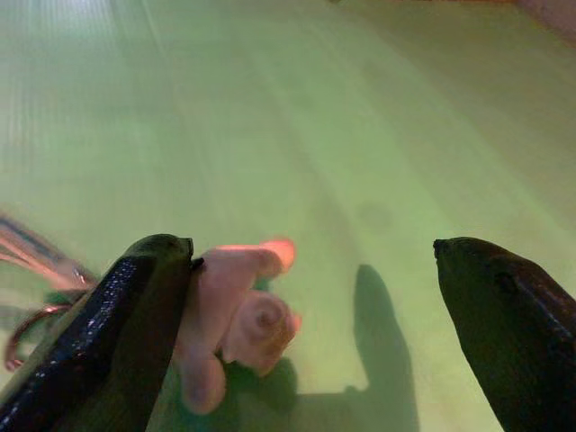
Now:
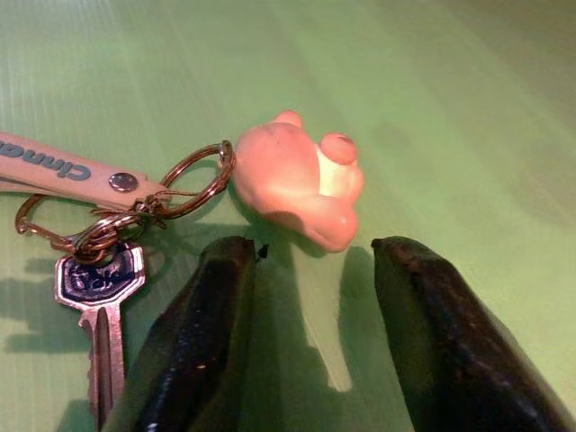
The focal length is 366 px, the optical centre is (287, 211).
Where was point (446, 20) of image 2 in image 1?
[430, 97]
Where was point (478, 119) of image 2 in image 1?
[457, 200]
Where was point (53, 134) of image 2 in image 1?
[60, 226]
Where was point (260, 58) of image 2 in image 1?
[255, 141]
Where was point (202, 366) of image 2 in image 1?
on the gripper
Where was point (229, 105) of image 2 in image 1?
[225, 192]
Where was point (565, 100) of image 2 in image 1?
[539, 178]
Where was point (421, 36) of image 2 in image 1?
[406, 115]
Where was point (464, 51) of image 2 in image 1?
[446, 129]
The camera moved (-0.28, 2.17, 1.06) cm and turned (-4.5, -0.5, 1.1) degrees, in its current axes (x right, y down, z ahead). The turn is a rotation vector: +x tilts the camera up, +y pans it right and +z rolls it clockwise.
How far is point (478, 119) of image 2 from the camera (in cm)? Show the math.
Match in image 1: (457, 200)
Lens distortion: small
Corrected for the turn = (457, 200) rotated by (4.5, 0.5, -1.1) degrees = (461, 168)
Shift in y = 168 - 119 = 49 px
Pixels from centre = 168 - 211 = -43 px
Depth = (focal length * move down - pixels from centre * move ahead) / shift = (366 * 2.17 - (-43) * 1.06) / 49 = (794.22 - (-45.58)) / 49 = 839.8 / 49 = 17.1 cm
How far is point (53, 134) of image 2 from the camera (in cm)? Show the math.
Match in image 1: (60, 226)
Lens distortion: small
Corrected for the turn = (60, 226) rotated by (4.5, 0.5, -1.1) degrees = (65, 202)
Shift in y = 202 - 134 = 68 px
Pixels from centre = 202 - 211 = -9 px
Depth = (focal length * move down - pixels from centre * move ahead) / shift = (366 * 2.17 - (-9) * 1.06) / 68 = (794.22 - (-9.54)) / 68 = 803.76 / 68 = 11.8 cm
